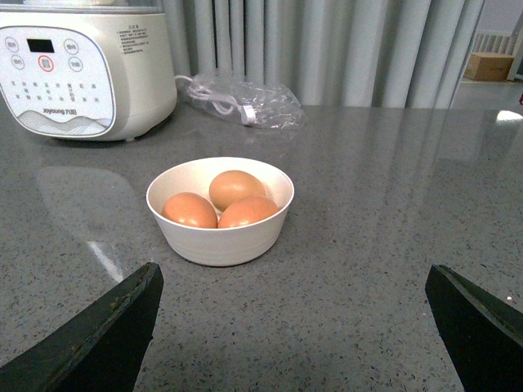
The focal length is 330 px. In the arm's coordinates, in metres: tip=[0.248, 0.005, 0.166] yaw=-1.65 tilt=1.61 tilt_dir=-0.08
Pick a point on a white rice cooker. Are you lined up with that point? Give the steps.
White rice cooker: at (87, 73)
Spot straight below the gripper: below the image
Error right in the image ~ -0.216 m
Error up in the image ~ 0.332 m
Image right, in the arm's axes = (cos(yaw), sin(yaw)) = (cos(-1.65), sin(-1.65)) = (-0.079, -0.997)
Image up, in the arm's axes = (-sin(yaw), cos(yaw)) = (0.997, -0.079)
Move = error right * image right + error up * image up = -0.216 * (-0.079, -0.997) + 0.332 * (0.997, -0.079) = (0.348, 0.189) m
Goal = tip + move = (0.248, 0.005) + (0.348, 0.189) = (0.596, 0.194) m
Distance to move = sqrt(0.348**2 + 0.189**2) = 0.396 m
Lined up (within 0.02 m)? 0.396 >= 0.02, so no
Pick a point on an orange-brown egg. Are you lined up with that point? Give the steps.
Orange-brown egg: at (188, 208)
Spot straight below the gripper: below the image
Error right in the image ~ -0.065 m
Error up in the image ~ 0.137 m
Image right, in the arm's axes = (cos(yaw), sin(yaw)) = (cos(-1.65), sin(-1.65)) = (-0.079, -0.997)
Image up, in the arm's axes = (-sin(yaw), cos(yaw)) = (0.997, -0.079)
Move = error right * image right + error up * image up = -0.065 * (-0.079, -0.997) + 0.137 * (0.997, -0.079) = (0.142, 0.054) m
Goal = tip + move = (0.248, 0.005) + (0.142, 0.054) = (0.390, 0.059) m
Distance to move = sqrt(0.142**2 + 0.054**2) = 0.152 m
Lined up (within 0.02 m)? 0.152 >= 0.02, so no
